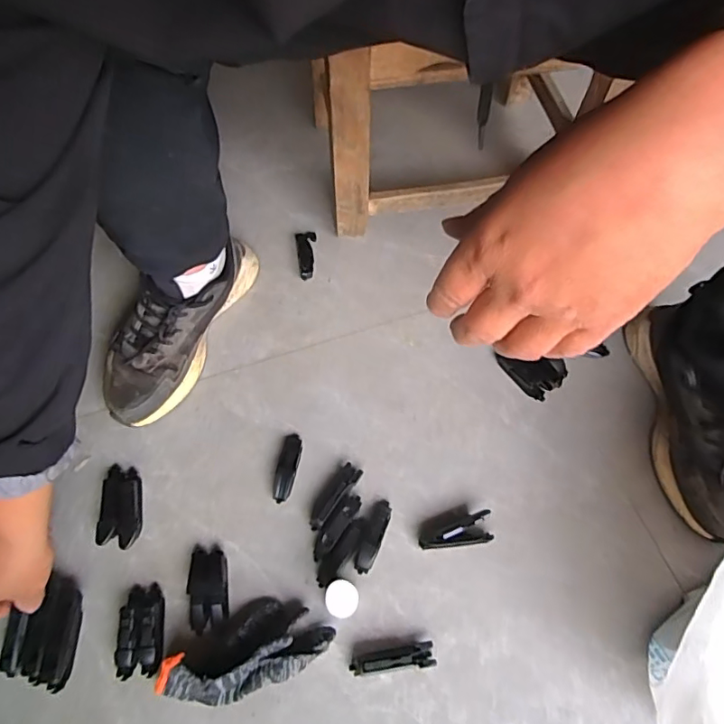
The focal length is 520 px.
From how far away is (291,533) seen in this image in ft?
1.96

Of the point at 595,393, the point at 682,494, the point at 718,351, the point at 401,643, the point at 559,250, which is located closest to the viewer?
the point at 559,250

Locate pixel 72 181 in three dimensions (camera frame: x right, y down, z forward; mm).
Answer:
(-151, -94, 261)

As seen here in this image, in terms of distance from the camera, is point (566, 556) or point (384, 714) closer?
point (384, 714)

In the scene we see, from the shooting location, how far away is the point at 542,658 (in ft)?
1.80

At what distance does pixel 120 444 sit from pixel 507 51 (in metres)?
0.59

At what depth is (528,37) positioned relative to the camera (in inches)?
9.25

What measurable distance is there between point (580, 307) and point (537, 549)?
1.458ft

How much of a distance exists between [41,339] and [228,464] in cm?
33.5

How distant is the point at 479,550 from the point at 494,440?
0.13 metres

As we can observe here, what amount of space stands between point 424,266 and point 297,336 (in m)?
0.22

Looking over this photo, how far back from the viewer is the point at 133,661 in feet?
1.72

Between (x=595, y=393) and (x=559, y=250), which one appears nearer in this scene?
(x=559, y=250)

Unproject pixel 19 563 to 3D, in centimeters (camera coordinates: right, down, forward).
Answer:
(-29.5, 17.3, 44.3)

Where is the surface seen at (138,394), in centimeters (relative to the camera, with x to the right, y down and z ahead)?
(-26.9, 3.9, 61.6)

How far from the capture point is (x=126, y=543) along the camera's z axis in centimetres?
57.2

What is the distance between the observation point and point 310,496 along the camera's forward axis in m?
0.61

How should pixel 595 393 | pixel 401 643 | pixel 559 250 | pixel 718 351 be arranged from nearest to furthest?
pixel 559 250
pixel 718 351
pixel 401 643
pixel 595 393

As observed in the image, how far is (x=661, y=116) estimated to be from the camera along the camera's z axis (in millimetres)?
188

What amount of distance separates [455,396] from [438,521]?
6.35 inches

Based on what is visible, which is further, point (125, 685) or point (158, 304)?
point (158, 304)

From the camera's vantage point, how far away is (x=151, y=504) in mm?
609

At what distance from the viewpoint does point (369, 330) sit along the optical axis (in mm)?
721
